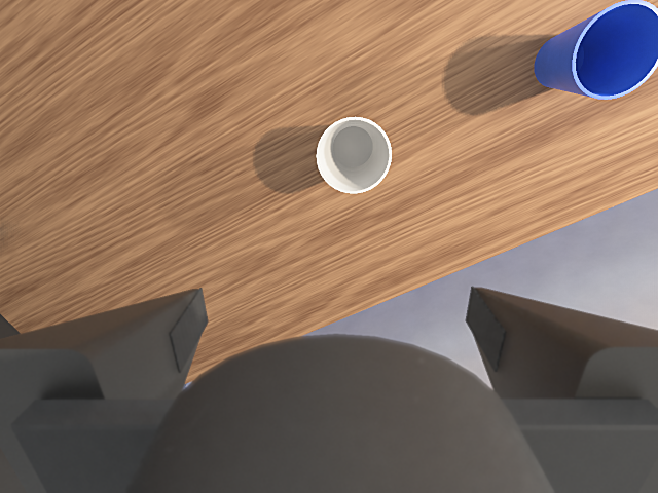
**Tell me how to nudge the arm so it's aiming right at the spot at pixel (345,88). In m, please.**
right by 0.014, up by 0.063

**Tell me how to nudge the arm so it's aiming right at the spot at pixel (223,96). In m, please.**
left by 0.140, up by 0.055

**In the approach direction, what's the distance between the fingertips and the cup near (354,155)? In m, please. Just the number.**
0.377

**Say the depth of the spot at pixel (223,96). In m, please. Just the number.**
0.439

